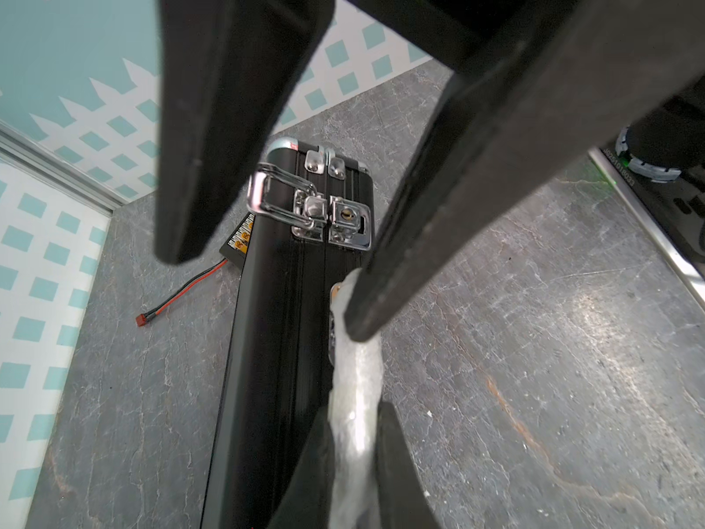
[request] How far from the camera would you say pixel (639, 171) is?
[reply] Roughly 10.3 inches
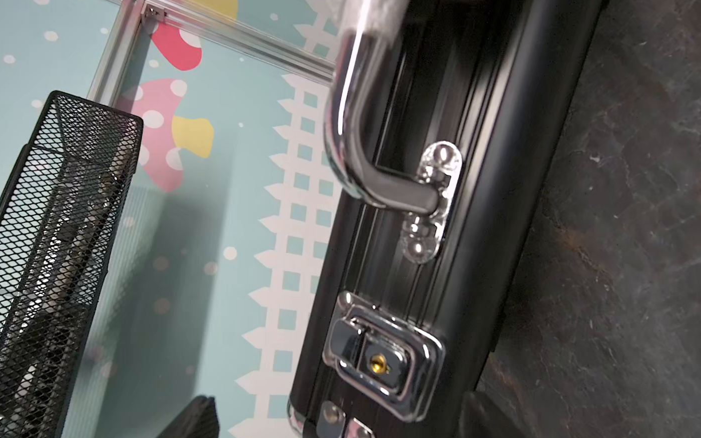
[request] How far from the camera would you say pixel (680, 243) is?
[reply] Roughly 7.6 inches
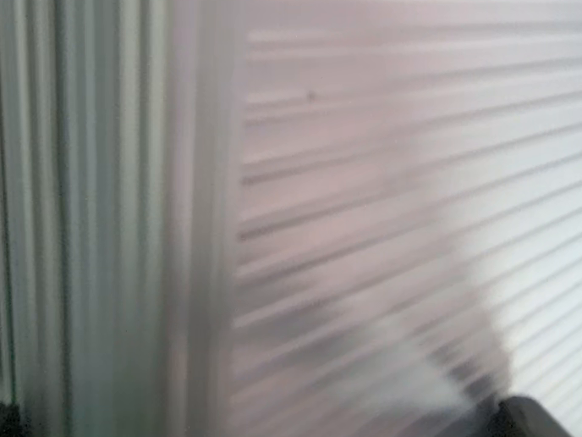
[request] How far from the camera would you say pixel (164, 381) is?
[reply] Roughly 2.7 inches
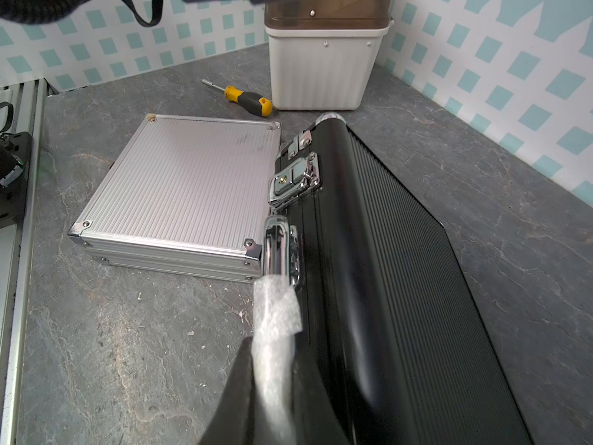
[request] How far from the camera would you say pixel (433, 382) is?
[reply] Roughly 4.7 inches
